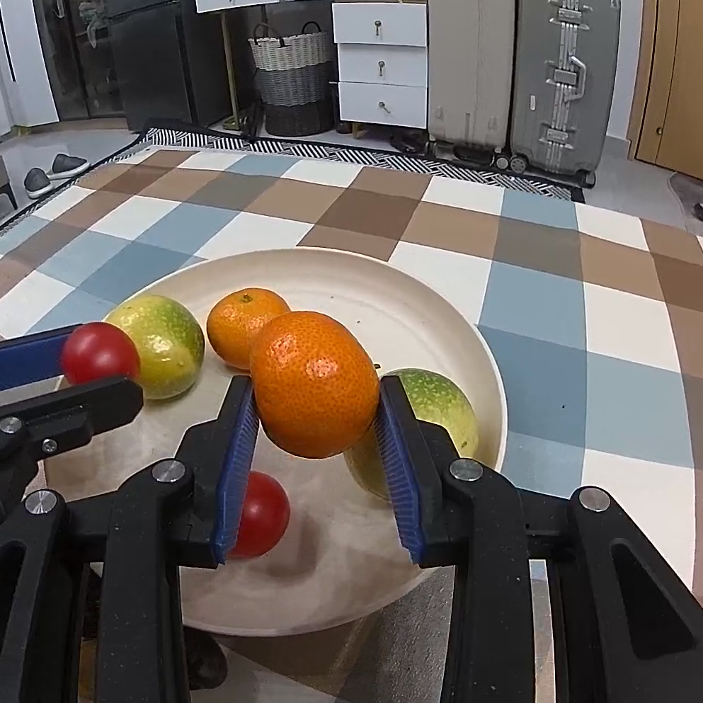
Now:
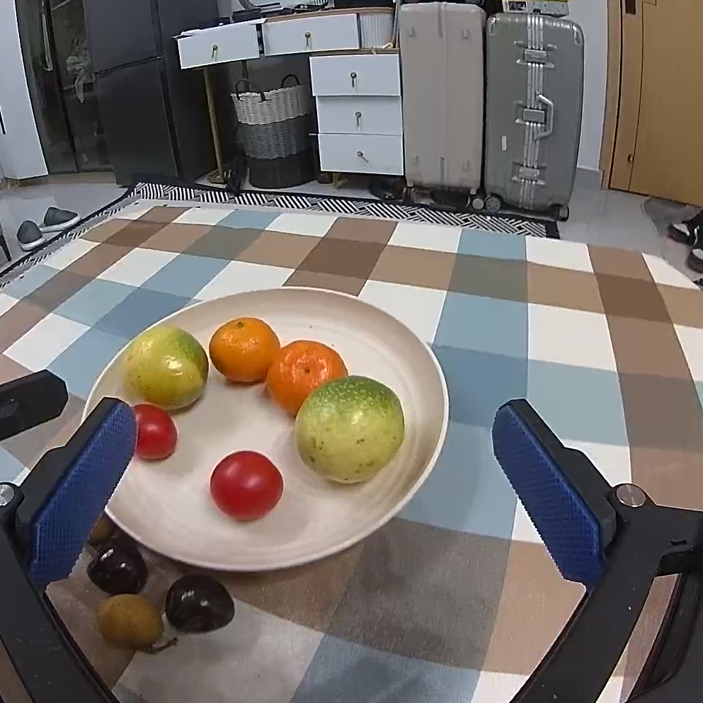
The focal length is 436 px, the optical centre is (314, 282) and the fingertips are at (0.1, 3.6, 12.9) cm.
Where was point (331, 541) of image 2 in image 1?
[360, 594]
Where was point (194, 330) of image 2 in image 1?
[192, 299]
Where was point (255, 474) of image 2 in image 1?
[255, 501]
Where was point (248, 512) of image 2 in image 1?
[247, 551]
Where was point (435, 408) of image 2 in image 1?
[489, 413]
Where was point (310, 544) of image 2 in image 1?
[331, 597]
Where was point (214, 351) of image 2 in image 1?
[211, 330]
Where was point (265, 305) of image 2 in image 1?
[280, 268]
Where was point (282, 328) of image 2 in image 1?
[298, 297]
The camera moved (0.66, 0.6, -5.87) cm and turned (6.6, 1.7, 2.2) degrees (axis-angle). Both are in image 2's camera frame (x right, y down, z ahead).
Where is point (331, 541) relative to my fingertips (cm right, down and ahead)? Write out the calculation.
Match in image 1: (360, 594)
Lens distortion: too large to triangulate
Depth by eye ≈ 17.2 cm
Right of the camera ≈ 0.8 cm
Down from the camera ≈ 11.7 cm
Offset = (right, down, depth) - fingertips = (0.8, 11.7, 17.2) - (0.1, 3.6, 12.9) = (0.7, 8.1, 4.3) cm
Between the fingers? no
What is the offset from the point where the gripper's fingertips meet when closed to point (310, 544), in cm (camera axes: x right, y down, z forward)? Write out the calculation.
Match in image 1: (331, 597)
Lens distortion: too large to triangulate
Depth by eye ≈ 17.7 cm
Right of the camera ≈ -0.2 cm
Down from the camera ≈ 12.2 cm
Offset = (right, down, depth) - fingertips = (-0.2, 12.2, 17.7) - (0.1, 3.6, 12.9) = (-0.3, 8.6, 4.8) cm
Between the fingers? no
